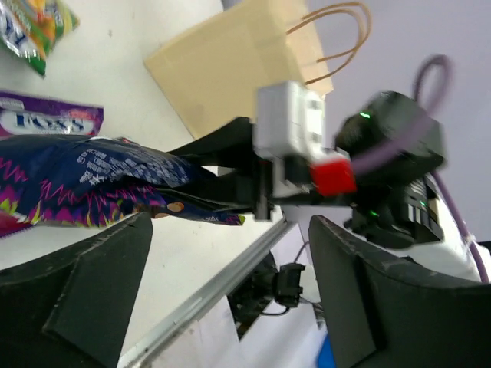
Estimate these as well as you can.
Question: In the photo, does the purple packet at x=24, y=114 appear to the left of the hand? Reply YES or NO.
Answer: YES

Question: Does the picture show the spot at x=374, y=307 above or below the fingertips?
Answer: below

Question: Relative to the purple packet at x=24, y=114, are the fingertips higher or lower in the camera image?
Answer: lower

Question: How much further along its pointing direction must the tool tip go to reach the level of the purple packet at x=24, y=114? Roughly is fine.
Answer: 21 centimeters

